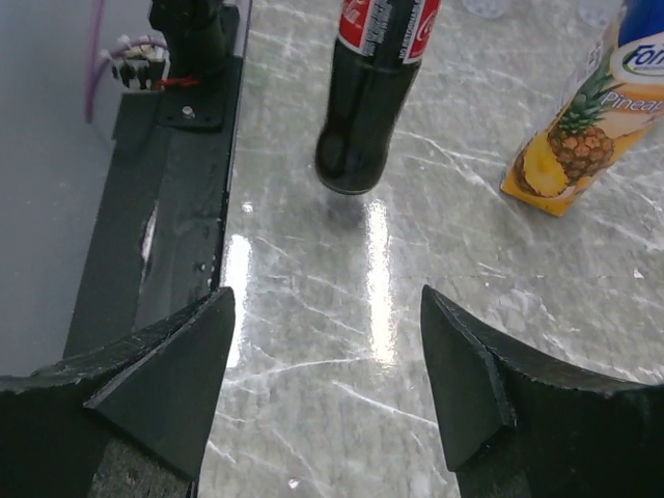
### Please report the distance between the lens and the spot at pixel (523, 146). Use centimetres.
40.4 centimetres.

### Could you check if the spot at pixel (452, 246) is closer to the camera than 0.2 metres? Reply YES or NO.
NO.

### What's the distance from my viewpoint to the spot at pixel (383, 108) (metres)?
0.304 metres.

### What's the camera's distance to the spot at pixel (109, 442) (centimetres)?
7.1 centimetres.

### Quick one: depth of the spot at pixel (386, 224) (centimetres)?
41.5 centimetres.

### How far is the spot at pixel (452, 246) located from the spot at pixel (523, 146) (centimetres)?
12.1 centimetres.

